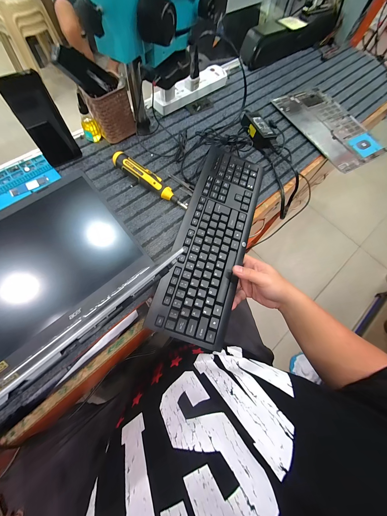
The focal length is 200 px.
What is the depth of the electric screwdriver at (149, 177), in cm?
45.2
